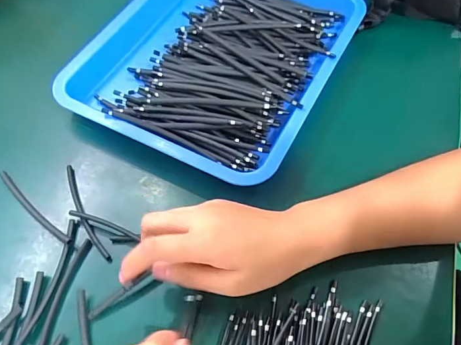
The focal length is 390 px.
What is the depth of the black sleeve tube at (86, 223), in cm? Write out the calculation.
Endpoints: (67, 165), (108, 263)
True size ≈ 10.4 cm
Size in the image = √((108 − 67)² + (263 − 165)²) = 106 px
Distance = focal length × true size ÷ size in the image = 390 × 10.4 ÷ 106 = 38.3 cm
